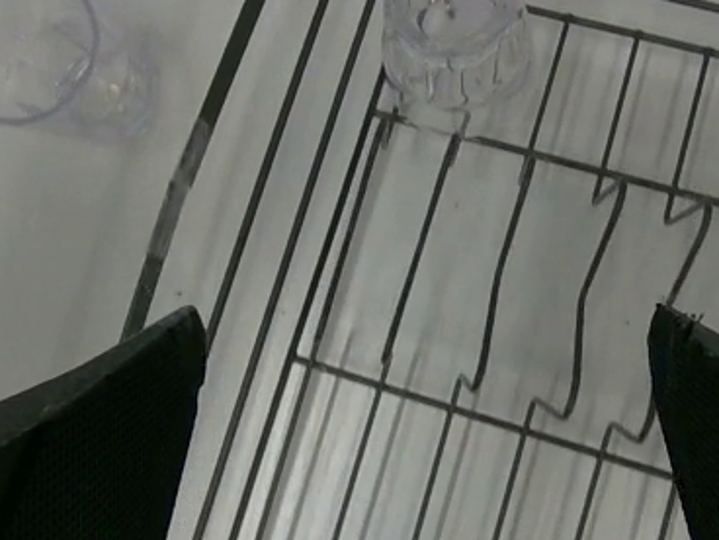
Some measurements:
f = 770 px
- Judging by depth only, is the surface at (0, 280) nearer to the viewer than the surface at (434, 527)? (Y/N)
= N
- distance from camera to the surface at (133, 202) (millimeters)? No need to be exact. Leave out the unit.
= 368
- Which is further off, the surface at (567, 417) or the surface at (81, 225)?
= surface at (81, 225)
